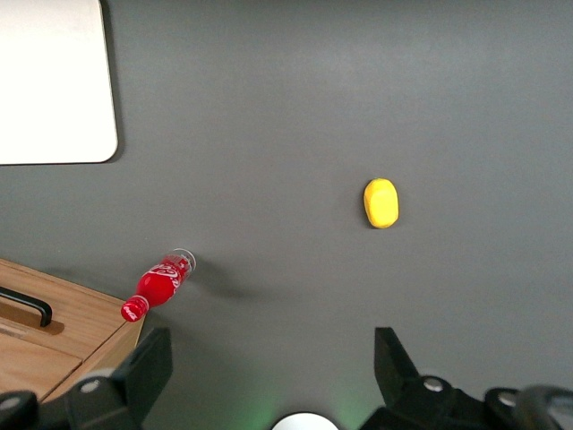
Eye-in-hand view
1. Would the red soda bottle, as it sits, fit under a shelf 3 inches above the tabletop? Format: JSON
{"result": false}
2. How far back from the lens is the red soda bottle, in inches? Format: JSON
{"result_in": 19.6}
